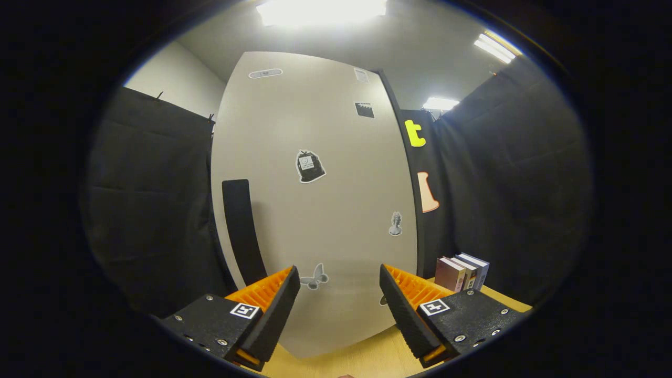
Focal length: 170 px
Query: How far from the camera would you say the spot at pixel x=473, y=112 is in m?
Result: Its depth is about 0.706 m.
Query: distance the spot at pixel x=470, y=277 and the spot at pixel x=202, y=221
[m]
Result: About 1.305 m.
Query: camera to the spot at pixel x=423, y=156 longer than camera to the spot at pixel x=249, y=295? True or false?
Result: true
Query: Estimate the camera's range to the spot at pixel x=470, y=277. [m]
Result: Close to 0.352 m.
Query: Determine whether the spot at pixel x=201, y=138 is positioned at a distance of less than 0.4 m from the camera. True or false?
Result: false
